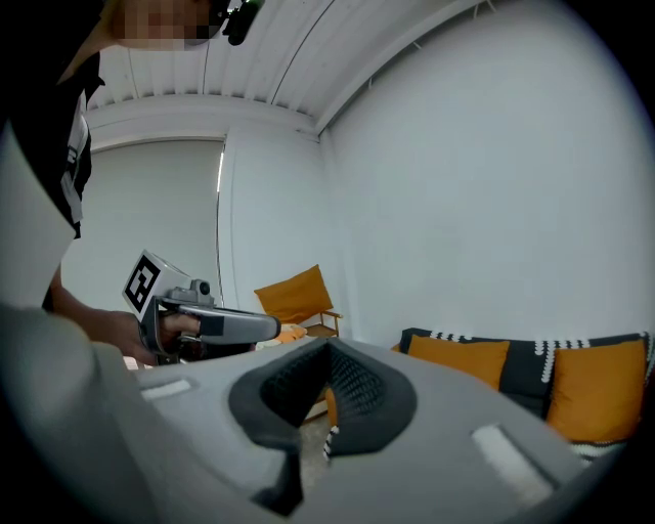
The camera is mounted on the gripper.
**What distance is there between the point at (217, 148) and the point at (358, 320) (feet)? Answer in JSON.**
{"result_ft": 7.3}

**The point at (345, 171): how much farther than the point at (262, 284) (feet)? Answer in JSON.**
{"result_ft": 1.0}

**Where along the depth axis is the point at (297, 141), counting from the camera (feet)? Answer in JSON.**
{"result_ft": 5.1}

